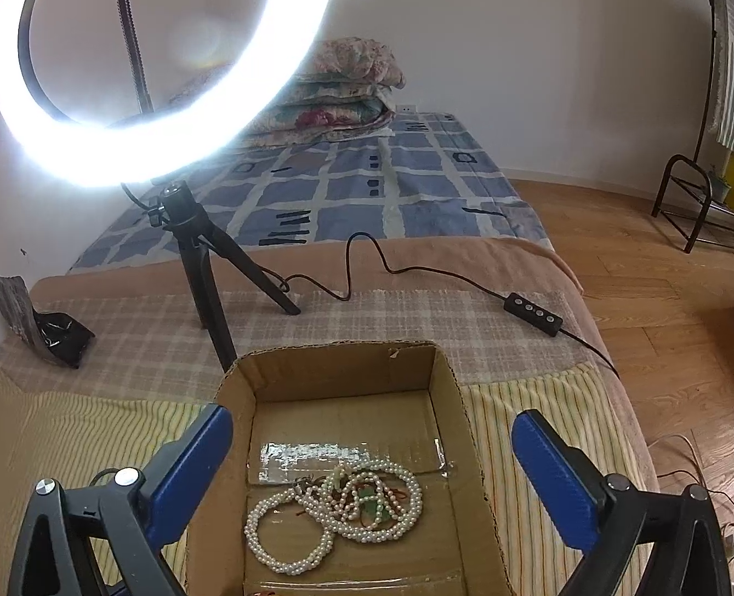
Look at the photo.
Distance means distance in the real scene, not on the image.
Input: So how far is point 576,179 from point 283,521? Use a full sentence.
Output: Measured point to point, point 576,179 and point 283,521 are 181.4 cm apart.
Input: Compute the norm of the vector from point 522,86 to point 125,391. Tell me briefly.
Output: The 3D distance between point 522,86 and point 125,391 comes to 164.4 cm.
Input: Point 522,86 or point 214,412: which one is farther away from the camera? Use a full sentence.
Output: Of the pair point 522,86 and point 214,412, the one farther out is point 522,86.
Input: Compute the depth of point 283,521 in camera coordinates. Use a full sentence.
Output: Relative to the camera, point 283,521 sits at a depth of 20.1 cm.
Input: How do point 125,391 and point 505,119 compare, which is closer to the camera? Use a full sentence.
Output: Between point 125,391 and point 505,119, the one closer to the camera is point 125,391.
